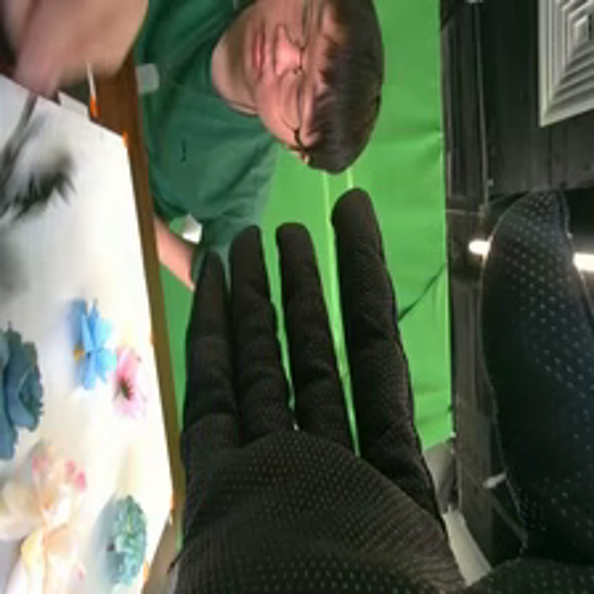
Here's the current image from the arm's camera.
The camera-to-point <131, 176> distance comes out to 40 centimetres.
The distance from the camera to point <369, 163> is 144 centimetres.
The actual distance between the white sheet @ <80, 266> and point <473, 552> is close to 390 centimetres.
